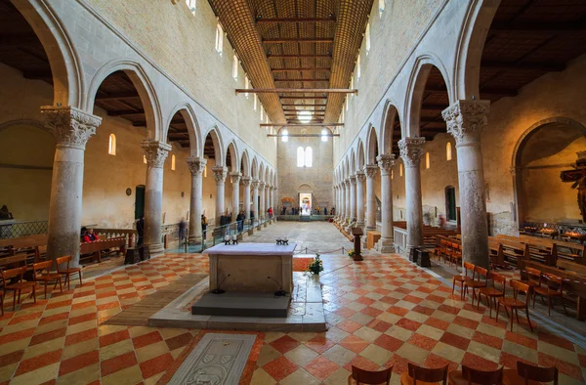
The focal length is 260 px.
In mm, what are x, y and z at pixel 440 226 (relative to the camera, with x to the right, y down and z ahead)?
(10268, 2338, 17750)

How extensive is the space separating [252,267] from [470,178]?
5223 mm

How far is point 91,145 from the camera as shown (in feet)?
39.4

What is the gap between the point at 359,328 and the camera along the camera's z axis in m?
4.05

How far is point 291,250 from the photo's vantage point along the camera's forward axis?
502 cm

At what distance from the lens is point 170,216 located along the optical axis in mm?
18359

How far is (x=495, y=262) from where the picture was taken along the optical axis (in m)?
7.31

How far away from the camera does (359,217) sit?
1727 centimetres

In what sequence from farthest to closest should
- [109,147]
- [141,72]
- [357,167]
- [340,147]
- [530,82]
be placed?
[340,147], [357,167], [109,147], [530,82], [141,72]

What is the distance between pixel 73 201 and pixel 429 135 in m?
19.8

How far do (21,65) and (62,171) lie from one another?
19.9 feet

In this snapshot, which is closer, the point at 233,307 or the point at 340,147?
the point at 233,307

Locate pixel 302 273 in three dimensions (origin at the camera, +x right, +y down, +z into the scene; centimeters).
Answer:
(26, 226, 717)

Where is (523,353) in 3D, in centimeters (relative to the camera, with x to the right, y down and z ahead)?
(305, 213, 339)

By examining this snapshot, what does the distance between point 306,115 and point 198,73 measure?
72.5ft

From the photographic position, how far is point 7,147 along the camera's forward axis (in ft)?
34.8

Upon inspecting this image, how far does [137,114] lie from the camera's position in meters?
13.0

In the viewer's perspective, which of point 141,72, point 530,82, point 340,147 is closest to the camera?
point 141,72

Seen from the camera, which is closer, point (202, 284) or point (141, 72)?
point (202, 284)

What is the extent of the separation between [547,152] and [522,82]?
326 cm

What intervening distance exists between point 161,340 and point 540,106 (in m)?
14.5

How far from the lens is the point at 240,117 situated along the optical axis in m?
19.0

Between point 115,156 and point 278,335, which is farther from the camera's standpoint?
point 115,156
